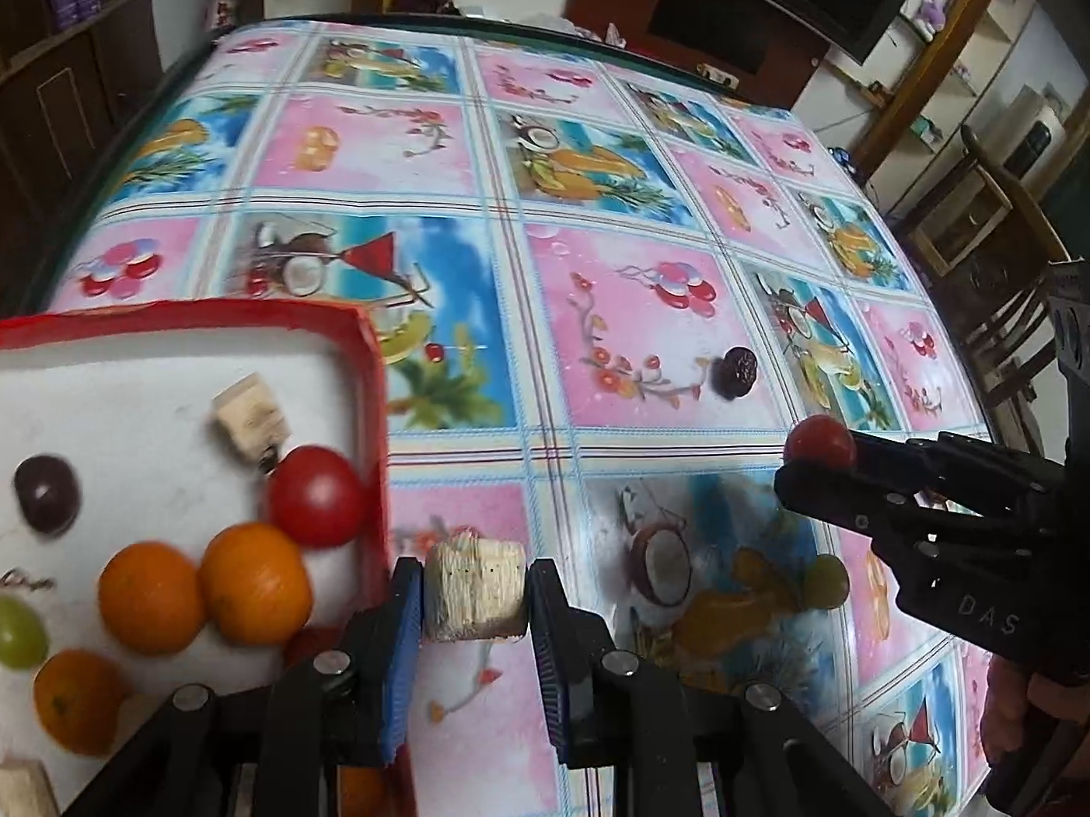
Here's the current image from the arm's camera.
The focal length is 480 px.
Horizontal direction for moving the small pale cut chunk at (474,580) to the red-rimmed white tray at (112,390)? (left/right) Left
Looking at the gripper camera image, is the small pale cut chunk at (474,580) narrower than 0.94 centimetres? True or false? False
Answer up or down. In the frame, which way is the red-rimmed white tray at (112,390) from the small pale cut chunk at (474,580)? Up
The small pale cut chunk at (474,580) is the target. Which way does the beige chunk at (246,408) have to move in the image to reach it, right or left? Right
